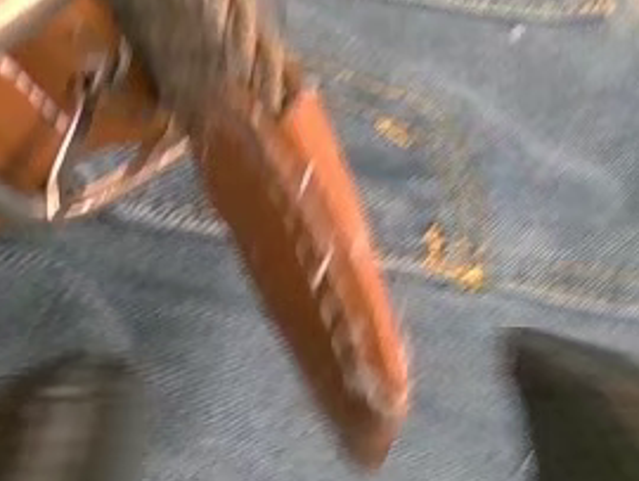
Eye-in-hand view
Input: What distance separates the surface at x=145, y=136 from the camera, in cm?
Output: 11.8cm.
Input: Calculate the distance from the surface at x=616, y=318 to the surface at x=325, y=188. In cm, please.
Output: 17.6cm.
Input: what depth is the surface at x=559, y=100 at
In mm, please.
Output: 277mm.
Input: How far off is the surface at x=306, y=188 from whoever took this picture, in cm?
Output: 10.1cm.
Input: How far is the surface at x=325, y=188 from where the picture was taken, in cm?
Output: 10.2cm.
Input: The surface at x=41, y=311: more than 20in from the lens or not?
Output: Nope.
